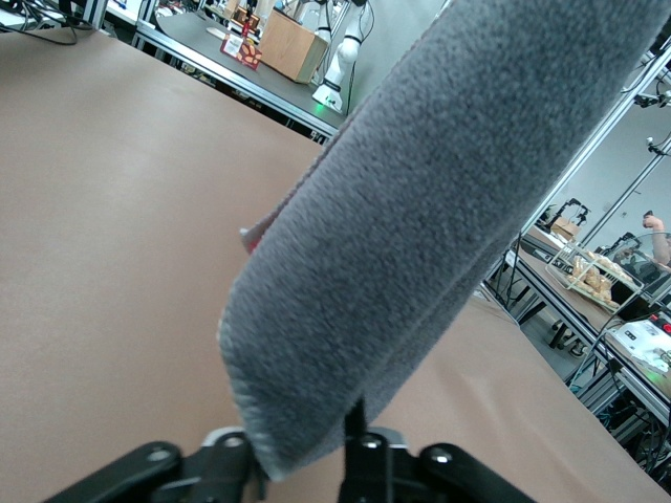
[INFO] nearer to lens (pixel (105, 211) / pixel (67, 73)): Pixel (105, 211)
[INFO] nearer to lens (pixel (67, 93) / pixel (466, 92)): Pixel (466, 92)
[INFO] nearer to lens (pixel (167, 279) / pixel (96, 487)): Pixel (96, 487)
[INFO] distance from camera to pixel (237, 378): 12 centimeters
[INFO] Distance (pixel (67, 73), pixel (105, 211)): 52 centimeters
